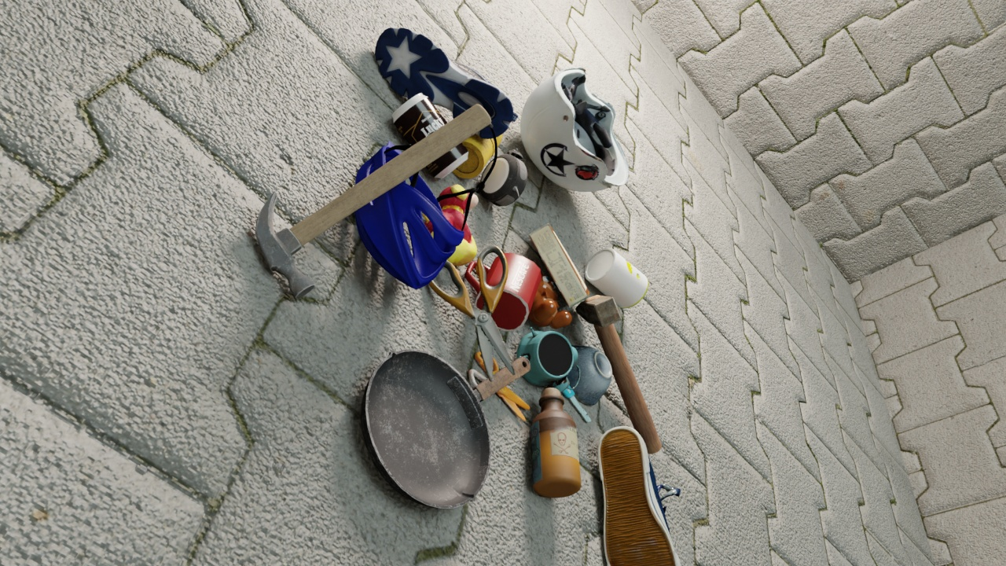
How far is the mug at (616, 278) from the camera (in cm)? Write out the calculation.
Endpoints: (591, 257), (642, 299)
Actual size ≈ 13.2 cm
Apparent size = sqrt((642 - 591)^2 + (299 - 257)^2) = 66 px
Focal length ≈ 720 px
Distance = focal length * actual size / apparent size = 720 * 13.2 / 66 = 144.0 cm
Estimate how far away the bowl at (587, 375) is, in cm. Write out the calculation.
Endpoints: (589, 346), (589, 405)
Actual size ≈ 10.2 cm
Apparent size = 405 - 346 = 59 px
Distance = focal length * actual size / apparent size = 720 * 10.2 / 59 = 124.5 cm
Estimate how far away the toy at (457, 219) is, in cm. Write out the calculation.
Endpoints: (458, 184), (458, 266)
Actual size ≈ 12.7 cm
Apparent size = 266 - 184 = 82 px
Distance = focal length * actual size / apparent size = 720 * 12.7 / 82 = 111.5 cm
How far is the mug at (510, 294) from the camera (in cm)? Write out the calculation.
Endpoints: (525, 256), (497, 326)
Actual size ≈ 11.7 cm
Apparent size = sqrt((525 - 497)^2 + (326 - 256)^2) = 75 px
Distance = focal length * actual size / apparent size = 720 * 11.7 / 75 = 112.3 cm
